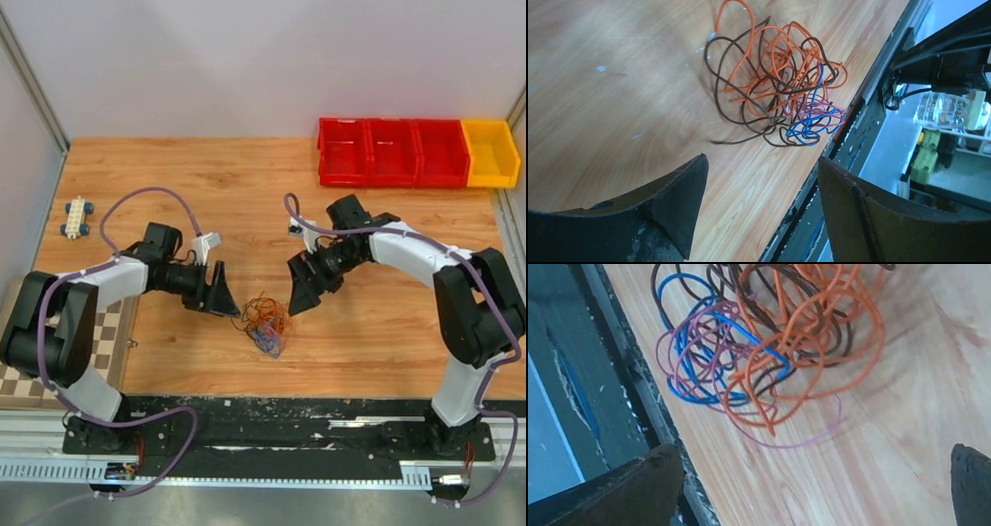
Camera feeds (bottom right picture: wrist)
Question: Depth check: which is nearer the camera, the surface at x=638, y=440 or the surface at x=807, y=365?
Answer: surface at x=807, y=365

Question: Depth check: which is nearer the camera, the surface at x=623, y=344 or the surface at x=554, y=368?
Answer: surface at x=623, y=344

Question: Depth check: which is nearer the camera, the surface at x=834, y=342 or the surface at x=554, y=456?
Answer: surface at x=834, y=342

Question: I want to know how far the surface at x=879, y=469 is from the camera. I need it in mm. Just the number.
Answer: 205

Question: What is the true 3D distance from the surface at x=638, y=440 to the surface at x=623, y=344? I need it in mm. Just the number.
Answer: 71

